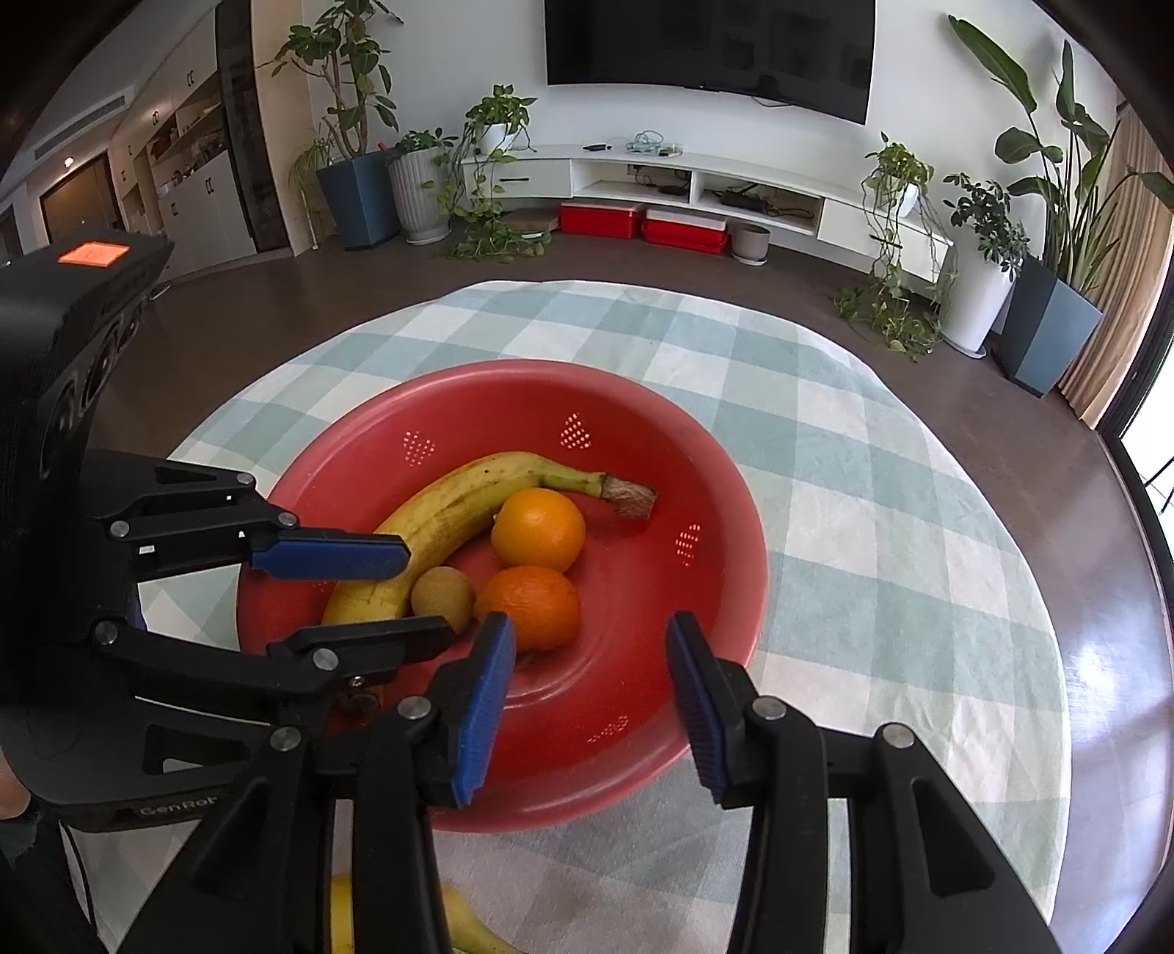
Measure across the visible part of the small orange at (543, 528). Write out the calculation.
Physical span ≈ 3.7 cm
Edge pixels: (494, 523), (585, 534)
Span in pixels = √((585 - 494)² + (534 - 523)²) = 92 px
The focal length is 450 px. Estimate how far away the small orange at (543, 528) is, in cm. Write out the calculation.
Distance from the camera = focal length · physical span / span in pixels = 450 · 3.7 / 92 = 18.1 cm
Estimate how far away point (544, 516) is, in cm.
17.9
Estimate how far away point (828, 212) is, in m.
1.187
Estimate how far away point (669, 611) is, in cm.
16.9
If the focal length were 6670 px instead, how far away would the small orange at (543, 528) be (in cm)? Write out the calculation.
Distance from the camera = focal length · physical span / span in pixels = 6670 · 3.7 / 92 = 268.2 cm
